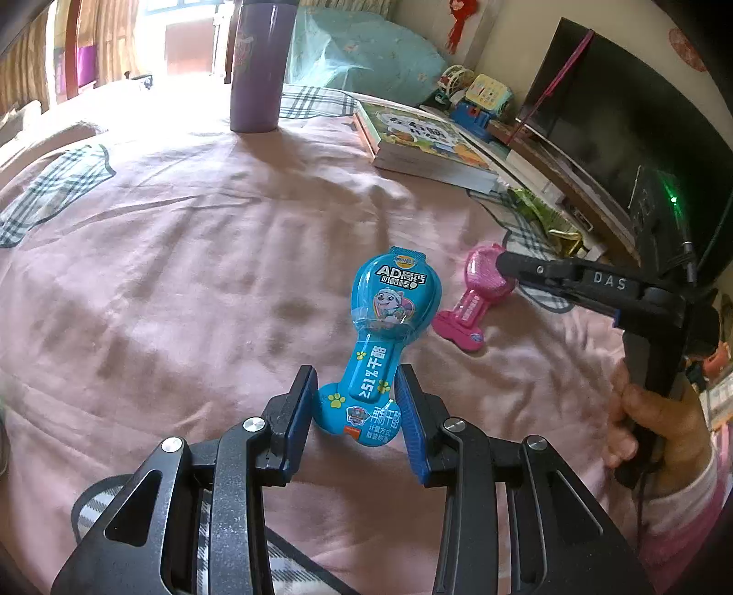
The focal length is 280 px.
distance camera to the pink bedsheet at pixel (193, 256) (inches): 6.2
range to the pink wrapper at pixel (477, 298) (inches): 7.1
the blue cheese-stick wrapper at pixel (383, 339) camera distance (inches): 4.8
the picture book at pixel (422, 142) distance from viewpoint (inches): 11.1
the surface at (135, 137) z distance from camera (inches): 9.2
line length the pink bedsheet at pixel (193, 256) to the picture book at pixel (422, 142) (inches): 10.6
